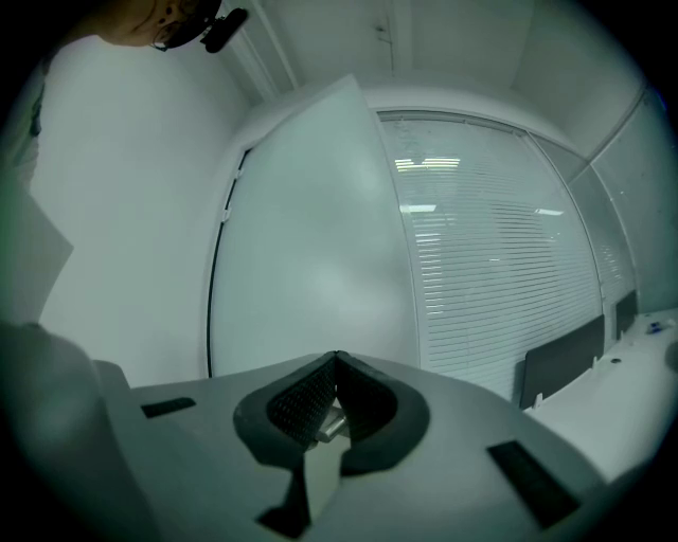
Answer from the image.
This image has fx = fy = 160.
please estimate depth for the spot at 251,325
Answer in a sentence.

The spot at 251,325 appears at a camera distance of 616mm.

Camera-to-spot at 426,231 range? Answer in a sentence.

From the viewpoint of this photo, the spot at 426,231 is 530mm away.

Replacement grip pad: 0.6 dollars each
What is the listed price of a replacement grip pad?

A replacement grip pad is listed at 0.6 dollars.

I'm wondering how far the spot at 262,159 is from the frosted door near 308,245. Answer in a sentence.

The distance separating the frosted door near 308,245 and the spot at 262,159 is roughly 783mm.

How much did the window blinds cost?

I can't tell the cost of the blinds from the photo.

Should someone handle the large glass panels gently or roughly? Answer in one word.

Gently

what is distance of the frosted door near 308,245 to the camera
Answer in a sentence.

Relative to the camera, the frosted door near 308,245 sits at a depth of 634mm.

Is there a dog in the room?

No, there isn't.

